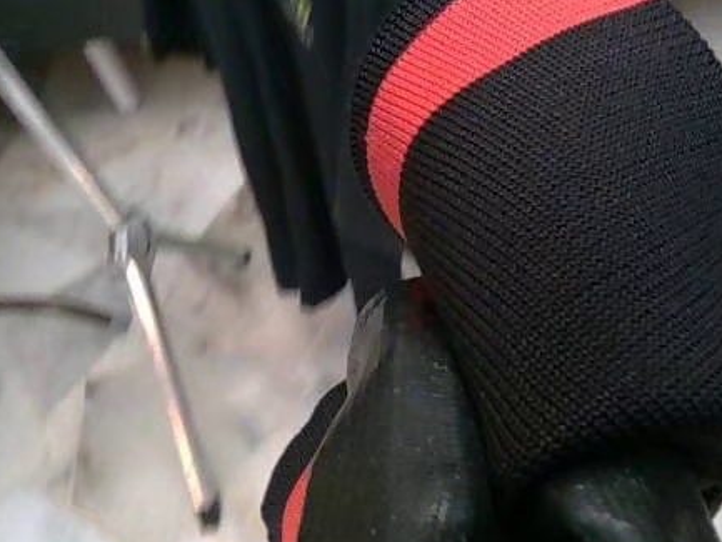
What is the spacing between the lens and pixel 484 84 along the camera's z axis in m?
0.065

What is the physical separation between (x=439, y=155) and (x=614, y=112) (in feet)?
0.057

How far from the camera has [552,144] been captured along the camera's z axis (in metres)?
0.061

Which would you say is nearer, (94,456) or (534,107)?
(534,107)

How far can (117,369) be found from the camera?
3.329 feet

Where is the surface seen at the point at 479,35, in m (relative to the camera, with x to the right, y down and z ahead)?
(0.012, -0.024, 0.067)

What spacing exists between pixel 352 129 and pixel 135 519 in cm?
90.2

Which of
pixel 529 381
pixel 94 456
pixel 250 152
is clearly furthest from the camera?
pixel 94 456

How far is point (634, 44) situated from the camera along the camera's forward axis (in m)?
0.065

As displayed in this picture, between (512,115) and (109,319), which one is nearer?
(512,115)

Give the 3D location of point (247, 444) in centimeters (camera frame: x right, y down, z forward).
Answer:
(-14.7, 22.8, 89.8)

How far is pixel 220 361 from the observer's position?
98.3 centimetres

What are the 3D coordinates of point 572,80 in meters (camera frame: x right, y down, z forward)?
(0.020, -0.018, 0.063)

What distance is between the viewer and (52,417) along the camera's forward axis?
98.9cm

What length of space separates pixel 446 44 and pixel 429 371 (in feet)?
0.110

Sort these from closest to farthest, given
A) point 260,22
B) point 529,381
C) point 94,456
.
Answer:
point 529,381
point 260,22
point 94,456

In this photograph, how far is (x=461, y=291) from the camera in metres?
0.063

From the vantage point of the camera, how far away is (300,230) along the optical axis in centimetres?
69.9

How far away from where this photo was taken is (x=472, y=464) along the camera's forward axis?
0.056m

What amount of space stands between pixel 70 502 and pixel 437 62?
974 mm

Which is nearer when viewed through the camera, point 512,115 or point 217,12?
point 512,115
